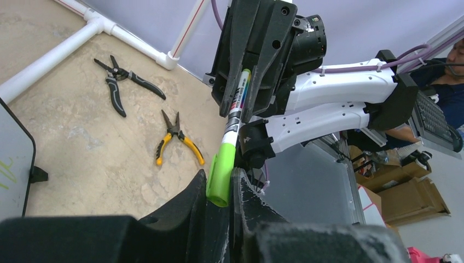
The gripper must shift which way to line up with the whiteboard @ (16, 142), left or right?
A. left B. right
A.
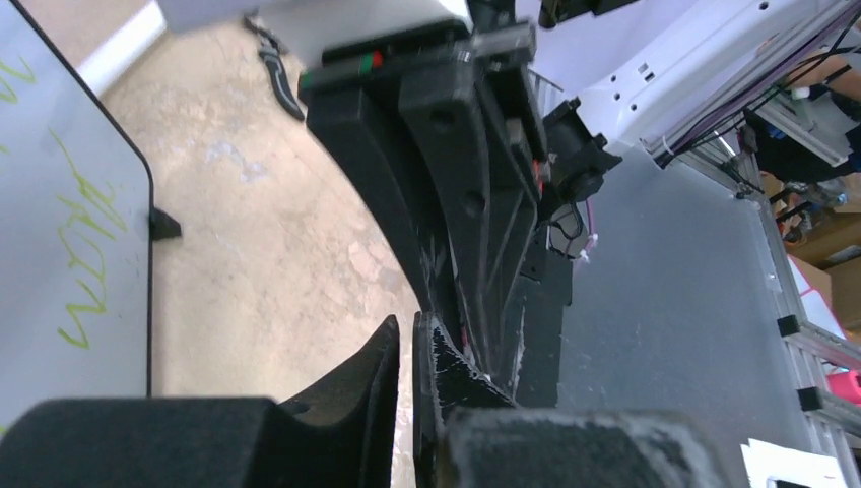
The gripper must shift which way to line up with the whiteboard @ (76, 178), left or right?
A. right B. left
B.
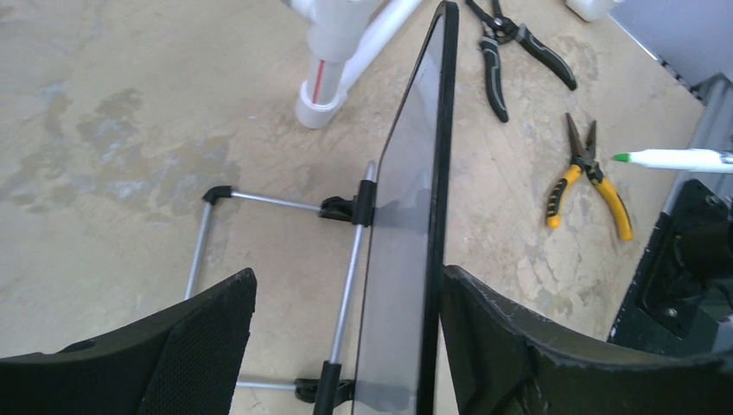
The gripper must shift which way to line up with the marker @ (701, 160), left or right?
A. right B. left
A.
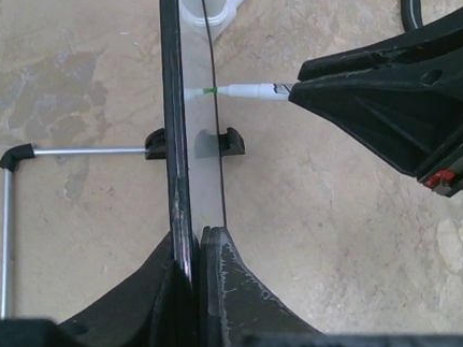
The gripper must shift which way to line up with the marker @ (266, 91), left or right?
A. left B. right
B.
